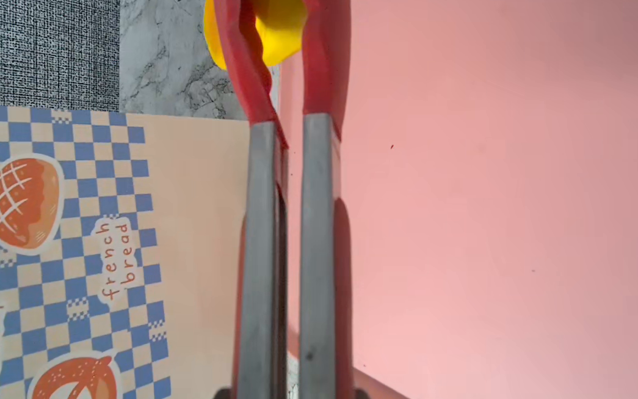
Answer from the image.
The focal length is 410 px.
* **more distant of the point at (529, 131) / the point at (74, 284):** The point at (74, 284).
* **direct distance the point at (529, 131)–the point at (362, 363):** 18 centimeters.
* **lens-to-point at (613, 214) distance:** 19 centimeters.
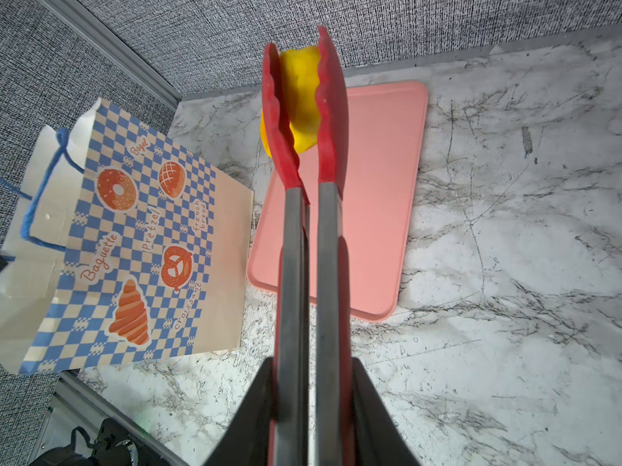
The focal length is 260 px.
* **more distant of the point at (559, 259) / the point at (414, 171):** The point at (414, 171).
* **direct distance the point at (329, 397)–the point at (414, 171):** 39 centimeters.
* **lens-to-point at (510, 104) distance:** 38 centimeters.
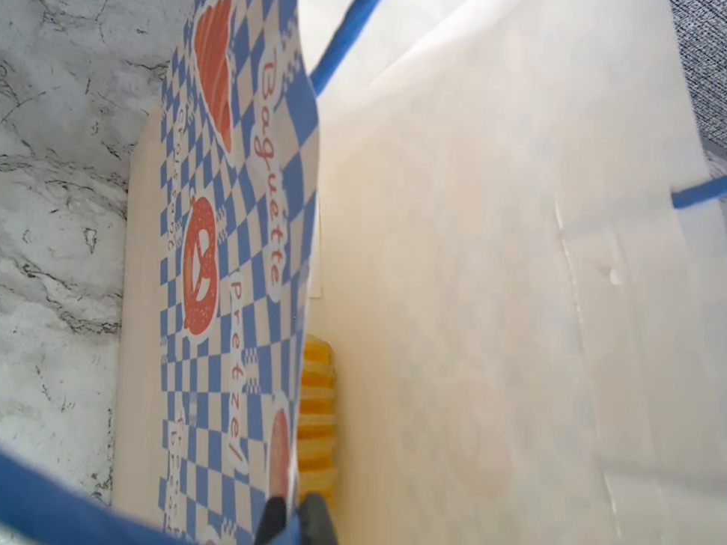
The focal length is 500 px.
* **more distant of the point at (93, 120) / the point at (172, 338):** The point at (93, 120).
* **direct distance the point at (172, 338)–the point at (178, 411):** 2 centimeters.
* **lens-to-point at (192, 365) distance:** 14 centimeters.
